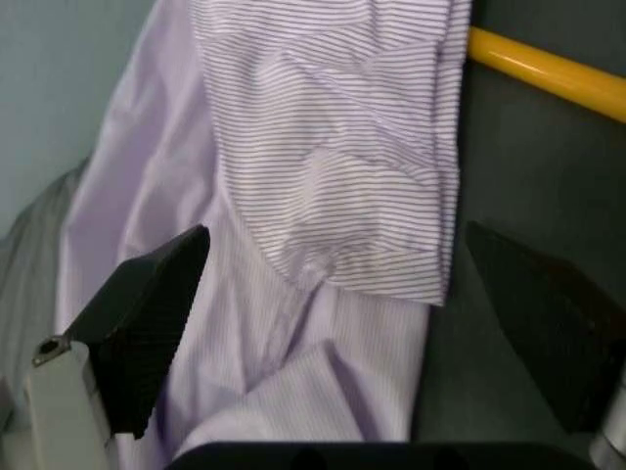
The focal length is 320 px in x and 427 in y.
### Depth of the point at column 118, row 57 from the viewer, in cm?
42.6 cm

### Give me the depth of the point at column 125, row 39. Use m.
0.411 m

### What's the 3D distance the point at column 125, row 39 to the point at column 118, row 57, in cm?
2.6 cm

